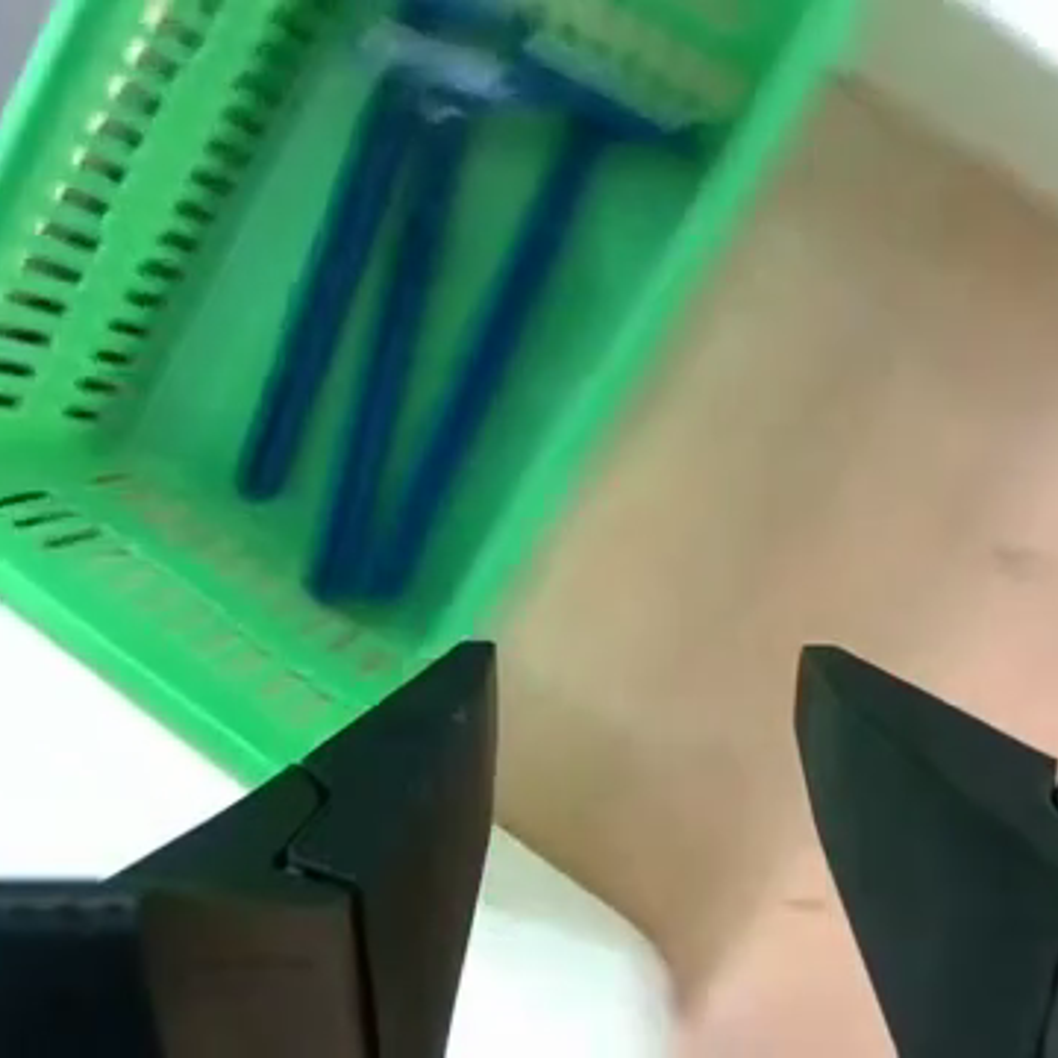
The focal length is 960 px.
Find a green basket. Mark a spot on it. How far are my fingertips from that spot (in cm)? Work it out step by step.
Where the fingertips would meet: at (662, 703), depth ≈ 11.0 cm
Green basket: at (72, 386), depth ≈ 19.5 cm
Forward = object depth − fingertip depth = 19.5 − 11.0 = 8.5 cm
Right of the fingertips ≈ -11.3 cm
Down from the fingertips ≈ -5.0 cm
Straight-line distance = √(forward² + right² + down²) = √(8.5² + (-11.3)² + (-5.0)²) = 15.0 cm
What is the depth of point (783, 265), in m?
0.189
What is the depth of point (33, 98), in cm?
15.5
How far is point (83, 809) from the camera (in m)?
0.224
